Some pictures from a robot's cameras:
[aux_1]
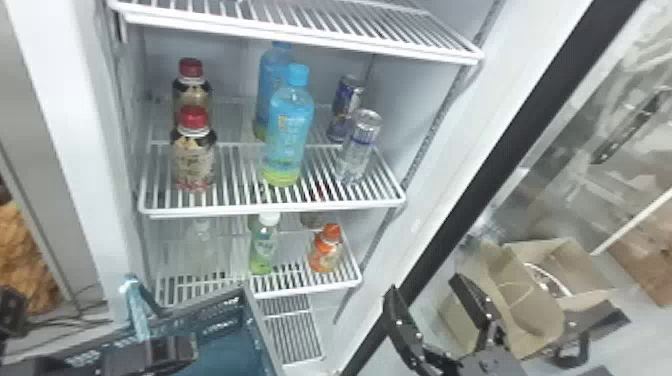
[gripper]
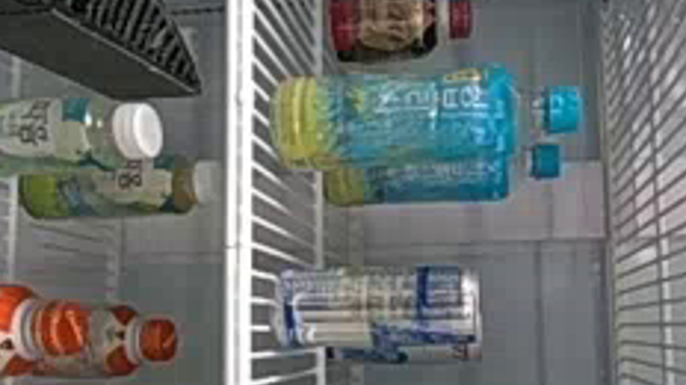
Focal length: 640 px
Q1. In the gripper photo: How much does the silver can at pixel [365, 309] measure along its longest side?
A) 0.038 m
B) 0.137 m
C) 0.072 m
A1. B)

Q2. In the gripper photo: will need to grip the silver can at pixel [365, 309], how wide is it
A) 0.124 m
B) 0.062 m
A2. B)

